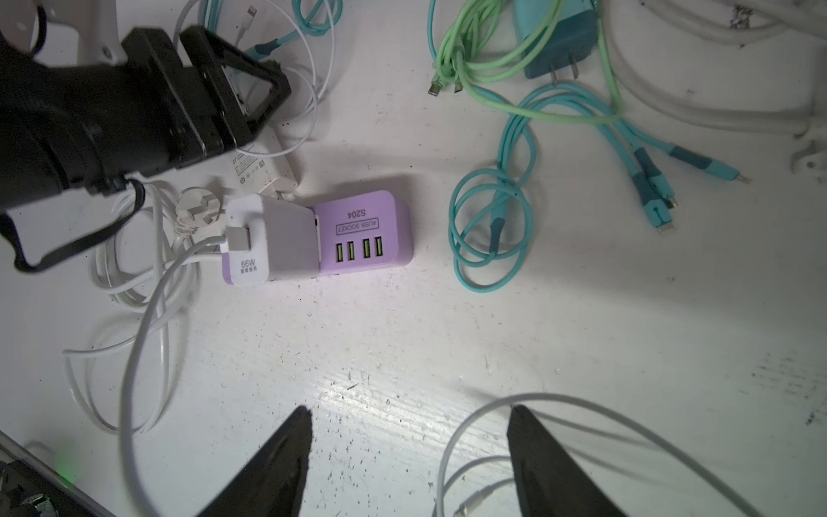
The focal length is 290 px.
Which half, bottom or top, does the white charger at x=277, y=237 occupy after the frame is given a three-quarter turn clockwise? bottom
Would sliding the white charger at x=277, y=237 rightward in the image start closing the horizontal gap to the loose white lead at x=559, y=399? yes
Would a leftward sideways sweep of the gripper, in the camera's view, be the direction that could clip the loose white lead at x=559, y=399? no
